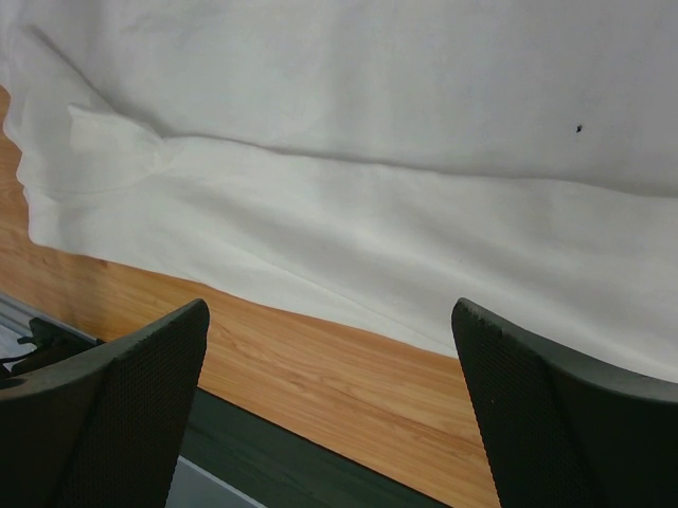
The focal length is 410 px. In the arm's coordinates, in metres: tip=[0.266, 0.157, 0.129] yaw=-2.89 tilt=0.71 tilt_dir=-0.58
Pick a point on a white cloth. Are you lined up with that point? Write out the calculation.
White cloth: pixel (363, 164)
Where the gripper would land if it went straight down: (428, 227)
Gap right in the image ≈ -0.042 m
Gap up in the image ≈ 0.034 m
Image right, in the arm's axes = (cos(yaw), sin(yaw)) = (cos(-2.89), sin(-2.89)) = (-0.969, -0.249)
Image up, in the arm's axes = (-sin(yaw), cos(yaw)) = (0.249, -0.969)
Move = gap right × image right + gap up × image up = -0.042 × (-0.969, -0.249) + 0.034 × (0.249, -0.969) = (0.049, -0.022) m
New position = tip + move = (0.266, 0.157) + (0.049, -0.022) = (0.315, 0.135) m
Distance to move = √(0.049² + (-0.022)²) = 0.054 m
Lined up (within 0.02 m)? 0.054 ≥ 0.02, so no
